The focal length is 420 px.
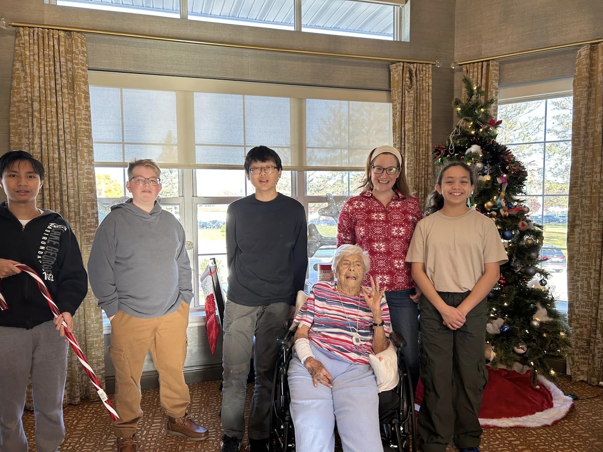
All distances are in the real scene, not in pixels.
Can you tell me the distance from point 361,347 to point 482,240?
868 mm

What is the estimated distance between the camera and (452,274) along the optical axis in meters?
2.27

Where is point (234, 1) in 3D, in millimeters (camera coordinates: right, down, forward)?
(-530, -1767, 3299)

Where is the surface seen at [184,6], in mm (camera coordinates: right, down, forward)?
(-879, -1655, 3158)

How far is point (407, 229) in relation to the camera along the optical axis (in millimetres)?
2439

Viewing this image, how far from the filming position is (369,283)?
2334mm

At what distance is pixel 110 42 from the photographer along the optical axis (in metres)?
2.98

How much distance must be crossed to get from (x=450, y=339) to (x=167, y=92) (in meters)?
2.60

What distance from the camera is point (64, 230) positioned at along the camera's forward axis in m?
2.11

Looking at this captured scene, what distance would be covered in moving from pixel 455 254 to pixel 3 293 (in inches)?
88.3

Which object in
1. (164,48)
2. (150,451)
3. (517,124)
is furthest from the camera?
(517,124)

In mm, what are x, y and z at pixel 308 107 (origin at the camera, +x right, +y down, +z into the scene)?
(58, -985, 3480)

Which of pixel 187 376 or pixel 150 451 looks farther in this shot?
pixel 187 376

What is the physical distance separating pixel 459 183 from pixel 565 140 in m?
1.84

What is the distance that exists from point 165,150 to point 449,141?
2.13 meters

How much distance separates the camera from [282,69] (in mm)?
3354

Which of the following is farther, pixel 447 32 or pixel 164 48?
pixel 447 32

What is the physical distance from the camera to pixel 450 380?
230 cm

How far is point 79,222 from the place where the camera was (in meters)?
2.93

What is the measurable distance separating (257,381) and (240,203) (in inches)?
39.2

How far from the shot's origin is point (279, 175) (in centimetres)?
239

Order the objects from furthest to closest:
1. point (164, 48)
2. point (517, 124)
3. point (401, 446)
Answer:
point (517, 124) > point (164, 48) > point (401, 446)
